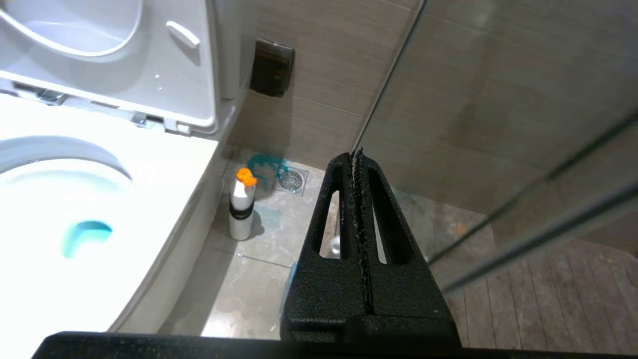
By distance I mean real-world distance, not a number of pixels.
The spot at pixel (90, 308) and the spot at pixel (250, 230) are 50 centimetres apart.
The camera depth at the spot at pixel (205, 221) is 83 centimetres.
The camera sees the spot at pixel (90, 308) at a depth of 39 centimetres.
The real-world distance between the spot at pixel (122, 46) and the spot at pixel (34, 66) is approximately 16 centimetres.
In camera coordinates, the spot at pixel (488, 69) has a depth of 73 centimetres.
The spot at pixel (122, 46) lies at roughly 44 centimetres from the camera.
From the lens, the spot at pixel (250, 230) is about 88 centimetres away.
Depth comparison of the spot at pixel (285, 108) and the spot at pixel (34, 66): the farther is the spot at pixel (285, 108).
